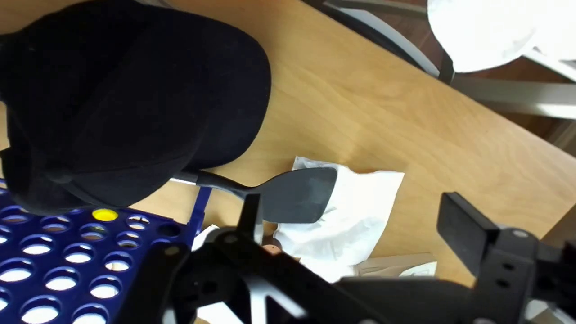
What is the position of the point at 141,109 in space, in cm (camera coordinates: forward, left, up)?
(24.9, 11.1, 4.1)

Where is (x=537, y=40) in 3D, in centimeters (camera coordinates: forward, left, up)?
(28.3, -21.2, 10.6)

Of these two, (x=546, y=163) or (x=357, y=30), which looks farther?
(x=357, y=30)

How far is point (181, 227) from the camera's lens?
39.2 cm

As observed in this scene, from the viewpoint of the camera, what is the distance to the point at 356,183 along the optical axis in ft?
1.479

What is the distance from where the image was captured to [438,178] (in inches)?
18.56

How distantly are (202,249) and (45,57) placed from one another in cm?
21.0

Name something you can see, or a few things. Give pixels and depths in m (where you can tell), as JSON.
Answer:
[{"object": "blue rack", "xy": [84, 273], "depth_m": 0.294}, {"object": "table", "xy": [383, 112], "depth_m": 0.417}, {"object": "yellow disc", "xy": [105, 214]}]

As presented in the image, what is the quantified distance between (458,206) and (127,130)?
0.727 feet

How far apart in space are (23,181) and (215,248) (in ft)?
0.792

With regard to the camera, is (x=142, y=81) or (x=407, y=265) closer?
(x=142, y=81)

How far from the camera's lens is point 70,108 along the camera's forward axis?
0.227 metres

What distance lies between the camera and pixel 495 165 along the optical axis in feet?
1.548

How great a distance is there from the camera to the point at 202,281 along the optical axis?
0.112m

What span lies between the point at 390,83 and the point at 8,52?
36.4cm

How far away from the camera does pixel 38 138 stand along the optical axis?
224mm

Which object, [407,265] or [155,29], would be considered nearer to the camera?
[155,29]

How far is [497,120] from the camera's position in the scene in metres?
0.441
